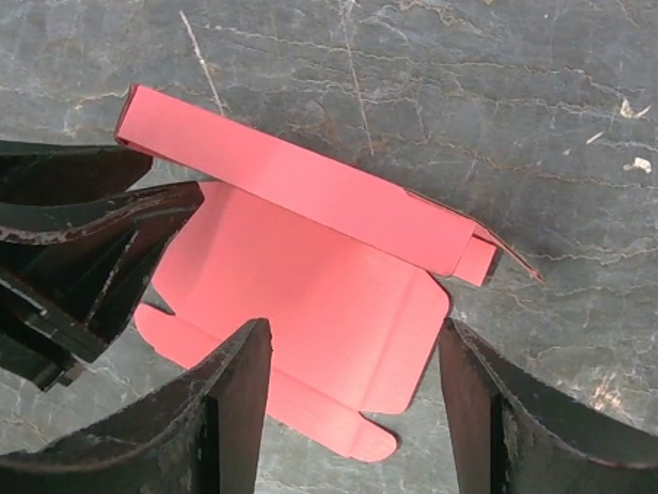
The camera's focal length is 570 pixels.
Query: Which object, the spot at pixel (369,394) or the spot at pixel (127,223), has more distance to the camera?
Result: the spot at pixel (369,394)
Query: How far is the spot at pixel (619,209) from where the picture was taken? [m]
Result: 0.241 m
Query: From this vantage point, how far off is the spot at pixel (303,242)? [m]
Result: 0.294 m
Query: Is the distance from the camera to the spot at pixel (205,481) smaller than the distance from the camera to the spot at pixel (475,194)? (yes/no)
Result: yes
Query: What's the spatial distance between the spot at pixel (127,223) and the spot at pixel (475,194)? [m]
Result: 0.152 m
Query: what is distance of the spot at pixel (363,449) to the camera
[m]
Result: 0.278 m
